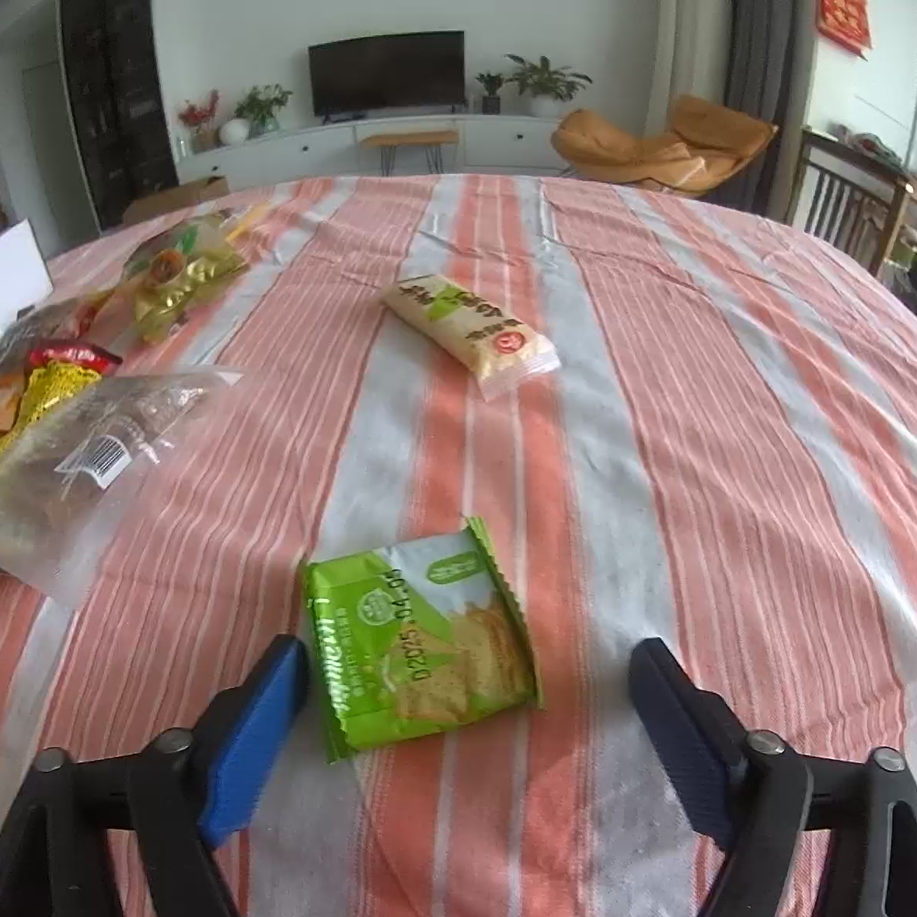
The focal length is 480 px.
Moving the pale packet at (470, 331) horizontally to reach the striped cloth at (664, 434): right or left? right
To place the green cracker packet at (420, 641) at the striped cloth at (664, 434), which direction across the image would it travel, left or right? right
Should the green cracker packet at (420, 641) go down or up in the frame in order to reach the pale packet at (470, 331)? up
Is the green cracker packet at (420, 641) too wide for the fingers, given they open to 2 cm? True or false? True.
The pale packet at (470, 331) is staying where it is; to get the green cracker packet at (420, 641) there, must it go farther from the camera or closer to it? farther
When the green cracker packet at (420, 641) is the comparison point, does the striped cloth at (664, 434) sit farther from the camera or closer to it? farther
